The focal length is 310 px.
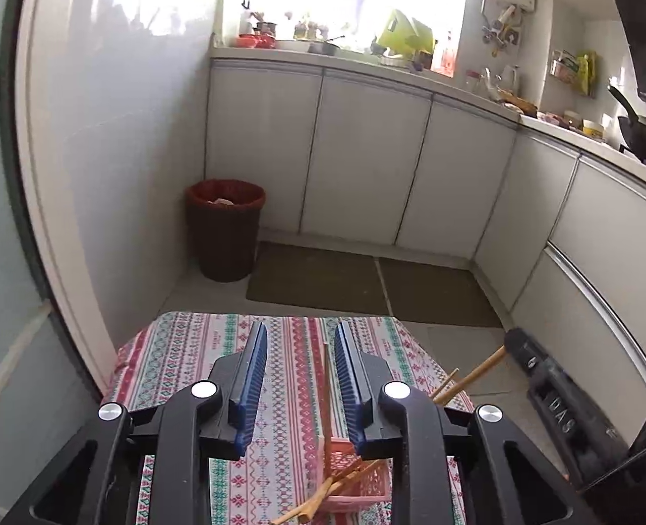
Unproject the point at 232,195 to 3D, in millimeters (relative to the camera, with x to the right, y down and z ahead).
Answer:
(-324, -241, 1074)

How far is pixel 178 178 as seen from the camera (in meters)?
0.86

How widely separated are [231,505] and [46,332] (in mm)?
308

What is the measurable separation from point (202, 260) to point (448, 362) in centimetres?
88.4

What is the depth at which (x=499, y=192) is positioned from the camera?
1.15m

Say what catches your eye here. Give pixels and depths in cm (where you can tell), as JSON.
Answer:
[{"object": "table", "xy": [181, 360], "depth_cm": 45.5}, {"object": "thicker wooden handle", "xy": [474, 375]}]

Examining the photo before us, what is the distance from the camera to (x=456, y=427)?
2.79 inches

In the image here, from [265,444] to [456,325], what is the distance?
2.927 ft

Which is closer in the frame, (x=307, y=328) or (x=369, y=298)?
(x=307, y=328)

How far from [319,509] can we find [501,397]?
763 mm

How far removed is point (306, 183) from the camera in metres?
1.14

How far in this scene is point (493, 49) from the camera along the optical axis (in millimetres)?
1229

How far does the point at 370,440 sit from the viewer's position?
0.227 feet

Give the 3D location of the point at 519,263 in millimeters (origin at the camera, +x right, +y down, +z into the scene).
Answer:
(733, 7, 992)

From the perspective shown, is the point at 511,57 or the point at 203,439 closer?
the point at 203,439

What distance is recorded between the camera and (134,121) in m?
0.54

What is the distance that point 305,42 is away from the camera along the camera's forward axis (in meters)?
1.07

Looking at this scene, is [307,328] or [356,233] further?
[356,233]
